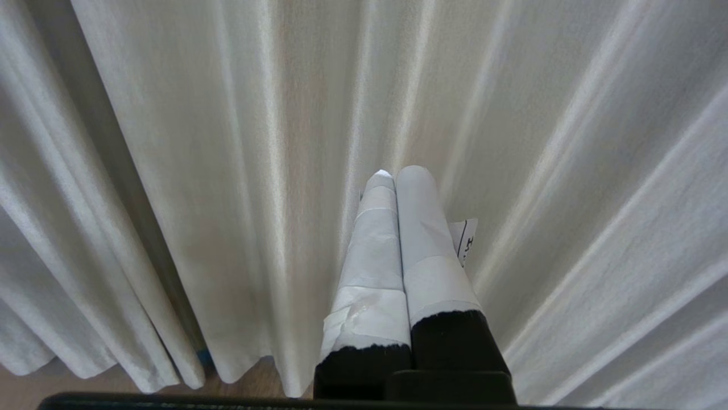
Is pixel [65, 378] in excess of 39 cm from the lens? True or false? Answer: true
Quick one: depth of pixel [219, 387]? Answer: 100.1 cm
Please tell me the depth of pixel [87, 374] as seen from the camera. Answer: 93.4 cm
